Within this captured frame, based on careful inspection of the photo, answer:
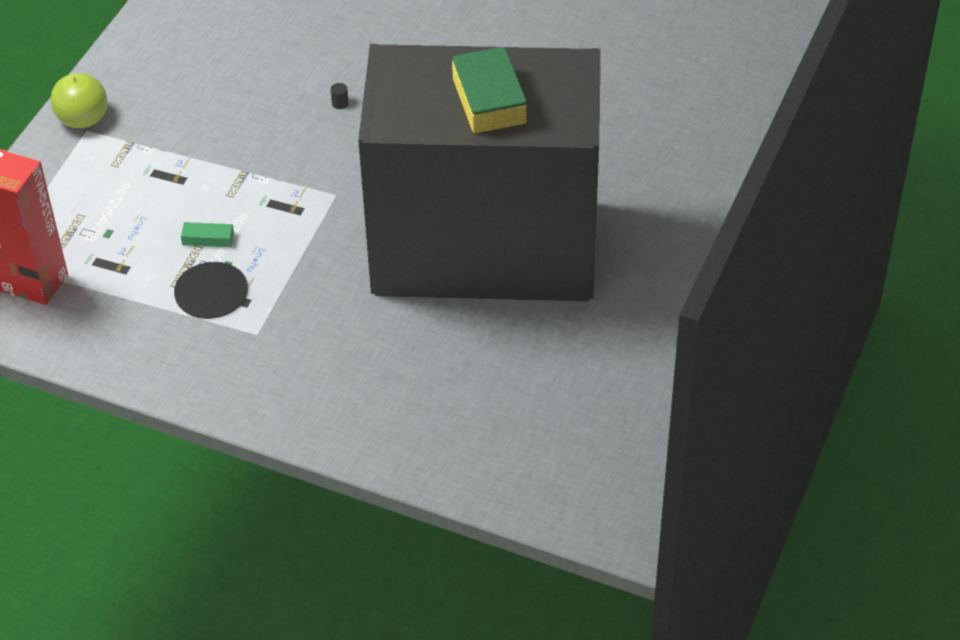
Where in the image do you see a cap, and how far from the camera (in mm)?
(339, 96), 2964 mm

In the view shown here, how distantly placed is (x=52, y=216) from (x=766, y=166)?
98.6 cm

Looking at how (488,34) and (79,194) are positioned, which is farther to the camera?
(488,34)

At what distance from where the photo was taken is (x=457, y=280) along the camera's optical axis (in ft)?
8.925

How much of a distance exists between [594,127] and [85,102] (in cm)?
78.2

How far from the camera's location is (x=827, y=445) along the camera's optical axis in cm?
358.3

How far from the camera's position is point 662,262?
9.130ft

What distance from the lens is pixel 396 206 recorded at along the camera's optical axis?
2.620 metres

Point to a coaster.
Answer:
[211,290]

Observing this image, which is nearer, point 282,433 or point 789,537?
point 282,433

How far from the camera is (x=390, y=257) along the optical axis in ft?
8.834

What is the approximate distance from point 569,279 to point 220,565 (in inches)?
40.11

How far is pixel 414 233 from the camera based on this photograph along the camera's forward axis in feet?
8.715

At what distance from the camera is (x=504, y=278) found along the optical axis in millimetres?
2713

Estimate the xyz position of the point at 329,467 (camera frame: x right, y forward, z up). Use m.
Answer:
(-0.185, 2.570, -0.181)

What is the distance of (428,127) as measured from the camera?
8.379 ft

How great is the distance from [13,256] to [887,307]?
5.662ft

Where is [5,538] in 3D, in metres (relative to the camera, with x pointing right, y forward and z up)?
(-0.789, 3.483, -0.363)

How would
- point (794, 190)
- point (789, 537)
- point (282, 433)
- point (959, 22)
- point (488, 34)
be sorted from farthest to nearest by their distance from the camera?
point (959, 22) > point (789, 537) > point (488, 34) > point (282, 433) > point (794, 190)
